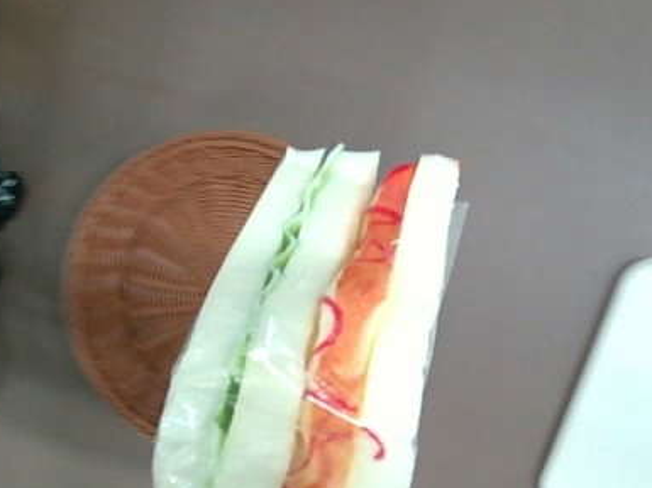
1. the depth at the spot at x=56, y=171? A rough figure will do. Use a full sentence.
From the lens, the spot at x=56, y=171 is about 648 mm away.
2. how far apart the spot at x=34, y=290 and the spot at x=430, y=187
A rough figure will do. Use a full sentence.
A string stretched from the spot at x=34, y=290 to the spot at x=430, y=187 would measure 571 mm.
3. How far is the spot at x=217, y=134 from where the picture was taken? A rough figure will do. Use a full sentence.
The spot at x=217, y=134 is at a depth of 574 mm.
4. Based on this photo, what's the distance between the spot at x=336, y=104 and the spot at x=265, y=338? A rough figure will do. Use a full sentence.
The direct distance between the spot at x=336, y=104 and the spot at x=265, y=338 works out to 495 mm.
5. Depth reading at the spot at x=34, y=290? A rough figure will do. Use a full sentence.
The range from the camera to the spot at x=34, y=290 is 656 mm.
